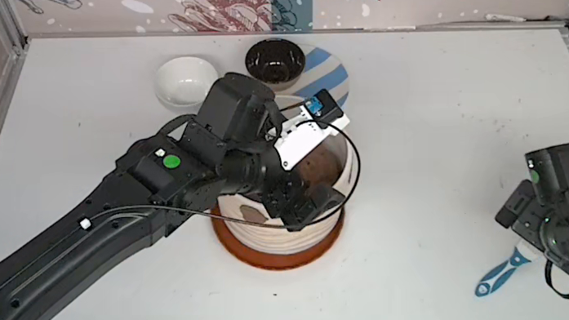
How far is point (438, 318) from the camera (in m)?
0.866
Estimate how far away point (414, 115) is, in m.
1.108
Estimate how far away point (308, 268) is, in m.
0.899
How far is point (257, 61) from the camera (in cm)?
111.3
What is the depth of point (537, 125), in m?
1.087
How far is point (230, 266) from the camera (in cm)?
90.2
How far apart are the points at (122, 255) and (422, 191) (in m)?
0.616
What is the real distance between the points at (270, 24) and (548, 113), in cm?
57.0
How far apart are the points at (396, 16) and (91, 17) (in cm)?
64.5
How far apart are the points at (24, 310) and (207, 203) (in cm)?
18.7
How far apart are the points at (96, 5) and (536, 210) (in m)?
0.904
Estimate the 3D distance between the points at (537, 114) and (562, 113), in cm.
4.9
